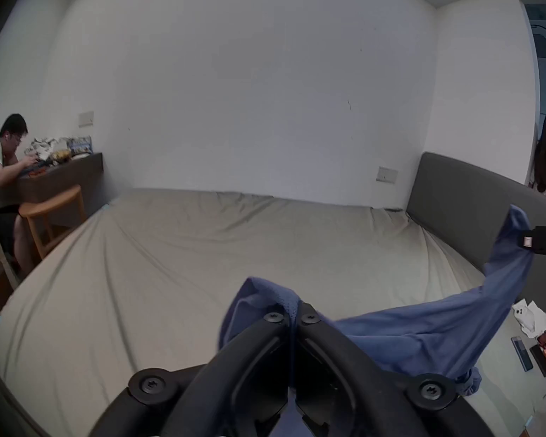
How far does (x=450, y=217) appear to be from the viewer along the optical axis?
0.878 metres

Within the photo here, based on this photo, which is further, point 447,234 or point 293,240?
point 447,234

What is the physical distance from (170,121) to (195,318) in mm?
1074

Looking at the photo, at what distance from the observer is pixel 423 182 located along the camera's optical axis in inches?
43.90

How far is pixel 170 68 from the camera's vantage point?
33.90 inches

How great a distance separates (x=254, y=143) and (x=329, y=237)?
673 mm

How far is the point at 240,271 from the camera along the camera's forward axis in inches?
23.93

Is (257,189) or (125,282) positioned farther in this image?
(257,189)

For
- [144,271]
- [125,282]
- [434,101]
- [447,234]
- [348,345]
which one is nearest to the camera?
[348,345]

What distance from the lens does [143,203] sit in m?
0.960

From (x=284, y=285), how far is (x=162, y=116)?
1.138 m

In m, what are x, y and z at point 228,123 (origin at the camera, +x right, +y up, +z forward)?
(-0.263, 0.534, 1.045)

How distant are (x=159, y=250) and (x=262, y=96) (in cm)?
92.6

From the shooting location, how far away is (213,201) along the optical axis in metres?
1.078

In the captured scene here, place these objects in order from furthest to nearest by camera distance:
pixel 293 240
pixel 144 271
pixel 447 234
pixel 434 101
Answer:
pixel 434 101 > pixel 447 234 > pixel 293 240 > pixel 144 271

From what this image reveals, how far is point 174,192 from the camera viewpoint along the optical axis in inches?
44.31

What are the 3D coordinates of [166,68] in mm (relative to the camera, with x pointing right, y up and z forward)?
(-657, 863, 857)

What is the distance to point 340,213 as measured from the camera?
1147 millimetres

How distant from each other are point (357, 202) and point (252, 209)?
73.9 cm

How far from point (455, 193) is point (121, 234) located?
1.708 m

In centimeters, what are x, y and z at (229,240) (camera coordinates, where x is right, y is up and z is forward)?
(-16.6, -8.5, 75.6)

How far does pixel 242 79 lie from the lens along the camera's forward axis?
0.939 m

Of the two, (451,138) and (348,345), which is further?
(451,138)
